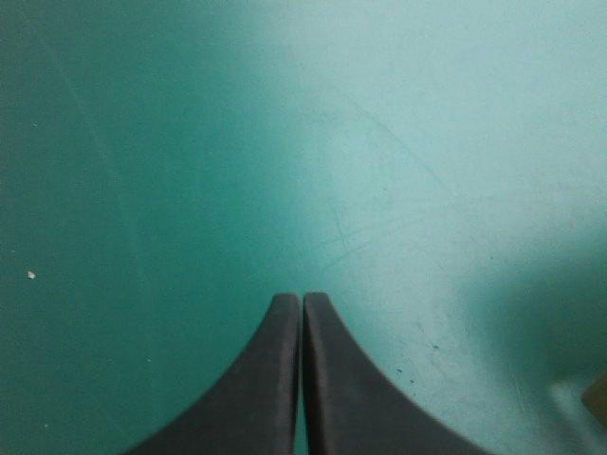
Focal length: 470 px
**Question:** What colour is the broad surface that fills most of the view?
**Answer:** The surface is teal green.

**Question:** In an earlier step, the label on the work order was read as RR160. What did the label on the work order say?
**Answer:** The label on the work order said RR160.

**Question:** Determine whether the point at x=281, y=427 or the spot seen at x=191, y=142 is closer to the camera. Format: JSON
**Answer:** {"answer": "point at x=281, y=427"}

**Question:** Report the depth value at the point at x=184, y=266. Report lengths in m. Format: JSON
**Answer:** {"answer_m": 0.362}

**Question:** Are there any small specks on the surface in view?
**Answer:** Yes, there are a few small specks on it.

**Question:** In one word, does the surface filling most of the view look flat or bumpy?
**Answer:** Flat

